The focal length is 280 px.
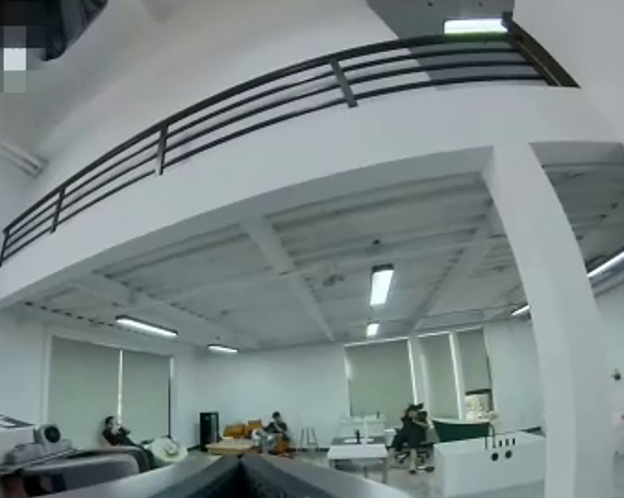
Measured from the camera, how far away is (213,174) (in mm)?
1689

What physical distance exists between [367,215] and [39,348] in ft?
15.51

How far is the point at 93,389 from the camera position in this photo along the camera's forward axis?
11.457ft

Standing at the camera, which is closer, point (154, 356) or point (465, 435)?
point (465, 435)

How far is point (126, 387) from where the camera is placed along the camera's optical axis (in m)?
4.31

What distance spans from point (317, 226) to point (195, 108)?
1494 mm

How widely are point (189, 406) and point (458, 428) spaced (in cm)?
639.9

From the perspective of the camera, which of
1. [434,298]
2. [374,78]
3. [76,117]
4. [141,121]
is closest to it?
[374,78]

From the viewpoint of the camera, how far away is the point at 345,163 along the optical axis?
1.53 meters

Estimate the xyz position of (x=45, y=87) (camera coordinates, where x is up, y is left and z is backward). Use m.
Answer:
(2.464, 3.296, -2.584)

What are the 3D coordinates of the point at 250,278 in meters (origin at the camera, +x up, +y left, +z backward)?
(-0.309, 0.651, -2.962)

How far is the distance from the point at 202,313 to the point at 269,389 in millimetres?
3151

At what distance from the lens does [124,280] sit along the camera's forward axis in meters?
2.65

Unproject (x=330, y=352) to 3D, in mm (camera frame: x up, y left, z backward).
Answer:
(-2346, -492, -6196)

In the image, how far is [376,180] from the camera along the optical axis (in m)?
1.61

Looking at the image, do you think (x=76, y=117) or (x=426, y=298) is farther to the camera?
(x=426, y=298)

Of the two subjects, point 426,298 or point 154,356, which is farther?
point 154,356

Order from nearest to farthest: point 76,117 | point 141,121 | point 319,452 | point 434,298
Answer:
point 141,121 < point 76,117 < point 434,298 < point 319,452

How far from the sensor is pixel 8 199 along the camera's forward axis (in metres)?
2.73

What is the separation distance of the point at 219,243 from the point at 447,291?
10.414 ft

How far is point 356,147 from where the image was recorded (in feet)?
5.12

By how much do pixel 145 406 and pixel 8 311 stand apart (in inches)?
141.39

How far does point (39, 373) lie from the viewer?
2551 mm
